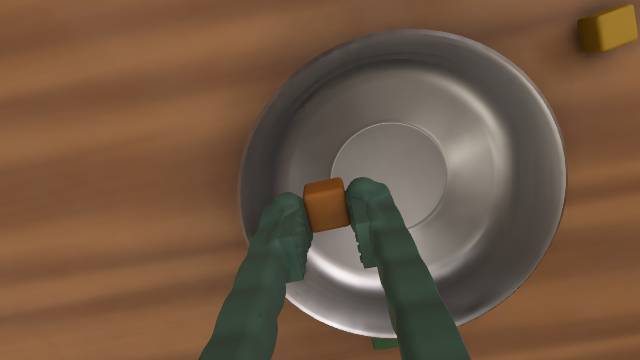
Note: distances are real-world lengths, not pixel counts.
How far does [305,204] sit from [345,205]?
0.055ft

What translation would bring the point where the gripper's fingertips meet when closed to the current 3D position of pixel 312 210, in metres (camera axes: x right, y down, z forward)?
(-0.007, -0.002, -0.007)

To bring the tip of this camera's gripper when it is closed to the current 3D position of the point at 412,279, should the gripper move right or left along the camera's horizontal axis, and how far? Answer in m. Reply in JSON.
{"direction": "right", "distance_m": 0.020}

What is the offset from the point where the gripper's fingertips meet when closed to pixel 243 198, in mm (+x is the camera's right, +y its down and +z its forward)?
(-41, -6, 20)

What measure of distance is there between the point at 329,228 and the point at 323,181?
22 millimetres

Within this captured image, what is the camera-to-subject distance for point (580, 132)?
226mm

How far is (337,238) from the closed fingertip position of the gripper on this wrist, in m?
0.067

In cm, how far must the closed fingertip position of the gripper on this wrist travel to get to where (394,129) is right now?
7.4

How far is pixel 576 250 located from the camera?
0.248 meters

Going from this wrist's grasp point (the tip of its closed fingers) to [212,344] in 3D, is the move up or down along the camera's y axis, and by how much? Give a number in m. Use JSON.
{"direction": "down", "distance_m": 0.024}

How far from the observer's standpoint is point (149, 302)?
266 millimetres

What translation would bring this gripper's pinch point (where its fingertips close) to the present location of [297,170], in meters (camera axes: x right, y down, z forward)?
(-0.016, -0.020, 0.048)

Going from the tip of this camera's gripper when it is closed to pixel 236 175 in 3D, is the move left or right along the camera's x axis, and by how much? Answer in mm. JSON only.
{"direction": "left", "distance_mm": 54}

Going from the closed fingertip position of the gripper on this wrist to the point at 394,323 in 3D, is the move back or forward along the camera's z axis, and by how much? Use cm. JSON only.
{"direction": "back", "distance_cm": 7.4}

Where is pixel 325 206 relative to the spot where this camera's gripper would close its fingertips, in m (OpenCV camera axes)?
(-0.001, -0.004, -0.008)

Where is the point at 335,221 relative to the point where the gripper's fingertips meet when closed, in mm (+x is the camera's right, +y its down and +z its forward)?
(3, 3, -6)

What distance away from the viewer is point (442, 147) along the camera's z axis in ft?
0.727

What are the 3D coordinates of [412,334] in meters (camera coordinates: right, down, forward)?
(0.019, 0.032, 0.081)

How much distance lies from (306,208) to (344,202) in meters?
0.016

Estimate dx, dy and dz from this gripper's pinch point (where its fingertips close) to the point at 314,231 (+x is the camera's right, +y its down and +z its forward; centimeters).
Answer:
(-0.6, 0.7, -0.4)
